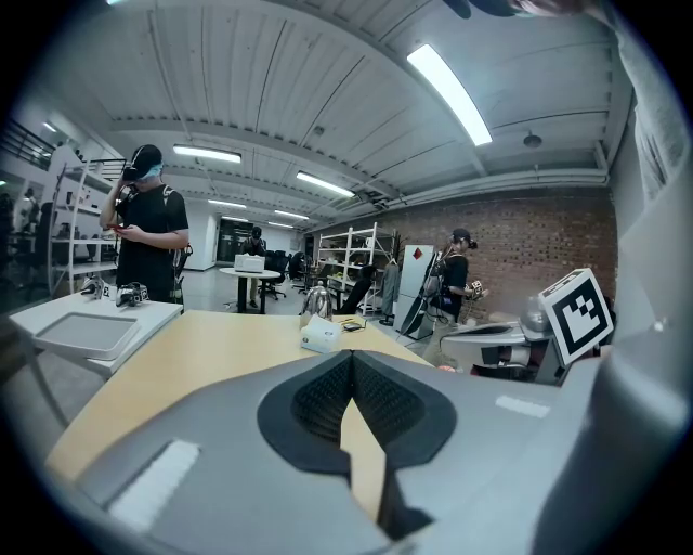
Compute the depth of point column 276, row 350 in camera coordinates.
[A] 1.1 m [B] 0.5 m
Answer:
B
is point column 272, row 274 closer than 5 m to the camera
[A] No [B] Yes
Answer:
B
what is distance of point column 332, row 199 to the camera
[A] 4.1 m [B] 6.5 m
Answer:
A
What is the distance between the camera and point column 360, row 128?
[A] 1.7 m [B] 1.0 m
Answer:
A
Quick check: how far is point column 360, row 128 from point column 332, row 199?
[A] 2.5 m [B] 4.5 m
Answer:
A
